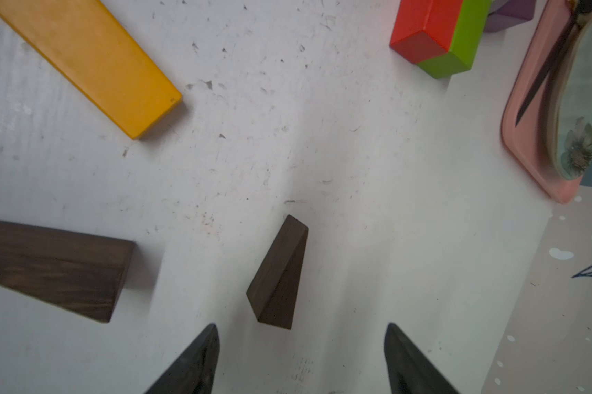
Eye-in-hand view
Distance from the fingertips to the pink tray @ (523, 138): 0.35 m.
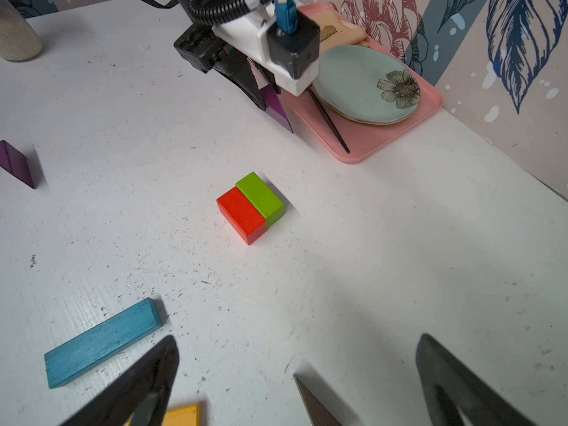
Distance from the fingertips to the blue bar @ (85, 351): 0.24 m.
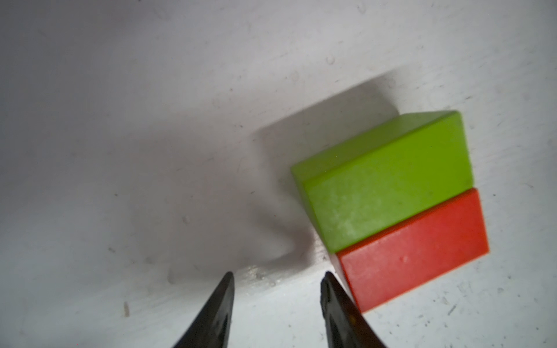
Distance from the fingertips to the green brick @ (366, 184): 0.06 m.
